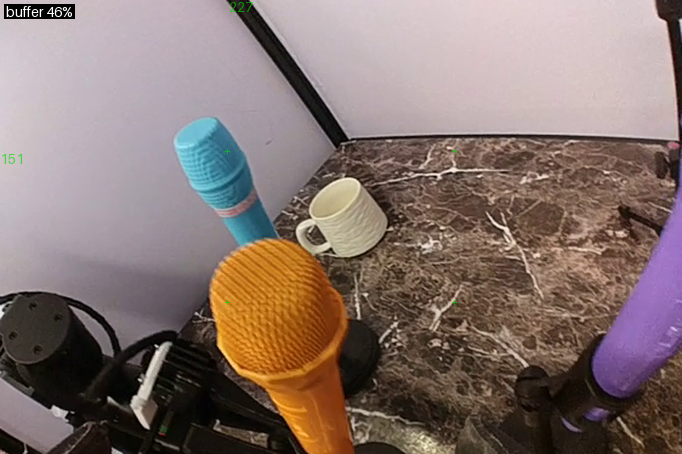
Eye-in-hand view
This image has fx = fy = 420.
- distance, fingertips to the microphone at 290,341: 4 centimeters
